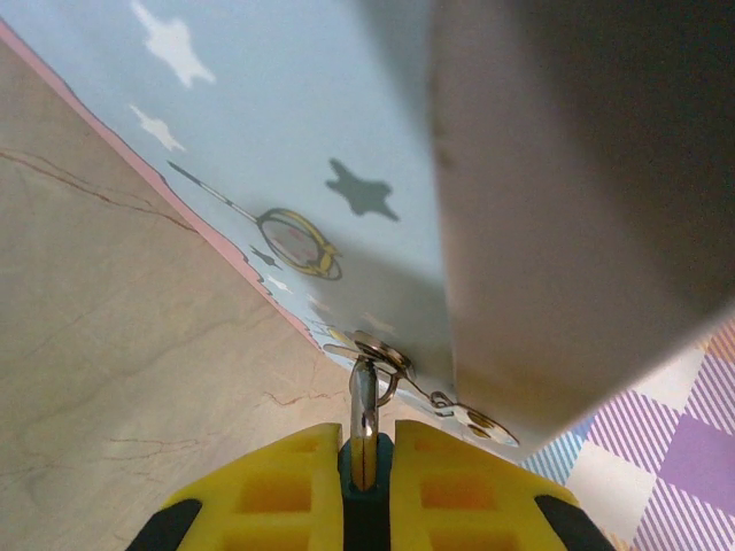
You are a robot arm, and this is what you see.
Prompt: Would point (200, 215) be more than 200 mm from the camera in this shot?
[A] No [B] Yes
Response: A

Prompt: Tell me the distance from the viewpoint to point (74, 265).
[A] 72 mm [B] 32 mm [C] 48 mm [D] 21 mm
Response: A

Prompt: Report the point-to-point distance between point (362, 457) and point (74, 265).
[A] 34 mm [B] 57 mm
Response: B

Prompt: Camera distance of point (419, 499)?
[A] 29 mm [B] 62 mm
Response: B

